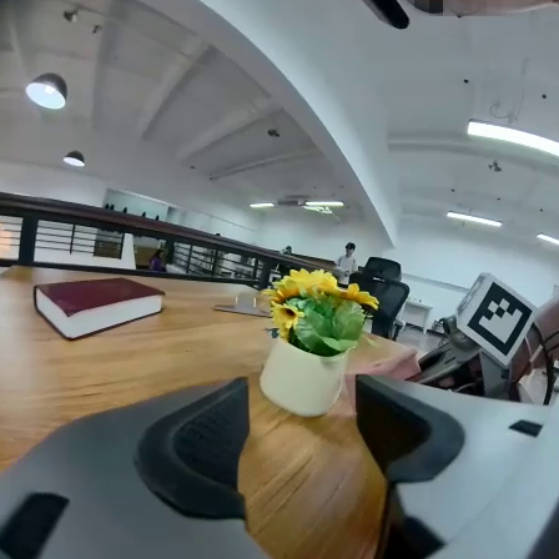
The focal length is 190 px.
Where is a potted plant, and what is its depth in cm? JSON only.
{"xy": [318, 317], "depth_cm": 22.1}
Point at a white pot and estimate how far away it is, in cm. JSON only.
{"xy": [302, 382], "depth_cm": 19.5}
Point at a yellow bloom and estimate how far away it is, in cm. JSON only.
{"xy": [357, 296], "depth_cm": 24.4}
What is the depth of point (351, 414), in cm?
20.6
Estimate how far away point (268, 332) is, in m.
0.430
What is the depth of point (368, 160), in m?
2.386
